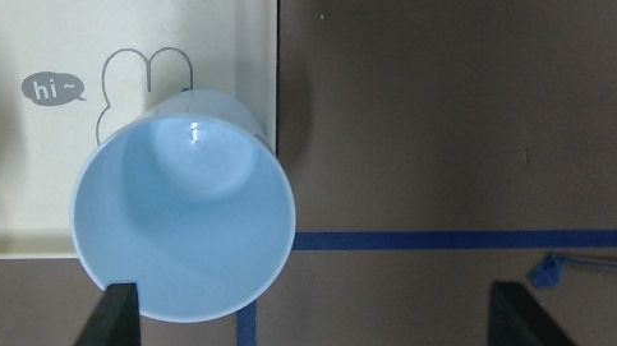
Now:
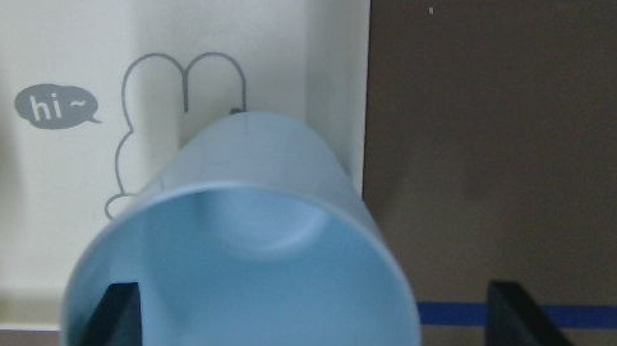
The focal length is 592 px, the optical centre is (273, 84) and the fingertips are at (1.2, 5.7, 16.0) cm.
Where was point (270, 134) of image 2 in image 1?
[208, 103]
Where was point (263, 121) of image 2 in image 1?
[204, 95]
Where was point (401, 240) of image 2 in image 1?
[307, 187]
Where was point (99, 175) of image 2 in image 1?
[84, 140]
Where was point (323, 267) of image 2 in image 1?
[247, 198]
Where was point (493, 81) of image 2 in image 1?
[369, 66]
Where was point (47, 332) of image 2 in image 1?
[42, 263]
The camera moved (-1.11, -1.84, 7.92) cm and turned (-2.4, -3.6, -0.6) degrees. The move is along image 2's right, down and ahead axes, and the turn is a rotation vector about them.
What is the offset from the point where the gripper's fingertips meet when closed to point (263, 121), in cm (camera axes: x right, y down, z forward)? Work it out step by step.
In image 1: (204, 95)
Lens distortion: small
With the camera's turn undone = (204, 95) rotated by (2.4, 3.6, 0.6) degrees = (241, 70)
Disparity in y = 70 - 121 = -51 px
Pixels from centre = 70 - 84 = -14 px
Depth = (focal length × move down - pixels from centre × move ahead) / disparity = (592 × (-1.84) - (-14) × 7.92) / (-51) = (-1089.28 - (-110.88)) / (-51) = -978.4 / (-51) = 19.2 cm
Right of the camera = (x - centre x) × depth / focal length = (263 - 273) × 19.2 / 592 = -0.3 cm
Down from the camera = (y - centre y) × depth / focal length = (121 - 84) × 19.2 / 592 = 1.2 cm
From the fingertips = (right, down, depth) - fingertips = (-0.3, 1.2, 19.2) - (1.2, 5.7, 16.0) = (-1.5, -4.5, 3.2) cm
Between the fingers? no
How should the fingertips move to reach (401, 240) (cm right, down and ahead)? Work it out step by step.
In image 1: (307, 187)
Lens distortion: small
With the camera's turn undone = (307, 187) rotated by (2.4, 3.6, 0.6) degrees = (343, 163)
Disparity in y = 163 - 240 = -77 px
Pixels from centre = 163 - 84 = 79 px
Depth = (focal length × move down - pixels from centre × move ahead) / disparity = (592 × (-1.84) - 79 × 7.92) / (-77) = (-1089.28 - 625.68) / (-77) = -1714.96 / (-77) = 22.3 cm
Right of the camera = (x - centre x) × depth / focal length = (401 - 273) × 22.3 / 592 = 4.8 cm
Down from the camera = (y - centre y) × depth / focal length = (240 - 84) × 22.3 / 592 = 5.9 cm
From the fingertips = (right, down, depth) - fingertips = (4.8, 5.9, 22.3) - (1.2, 5.7, 16.0) = (3.6, 0.2, 6.3) cm
Between the fingers? no
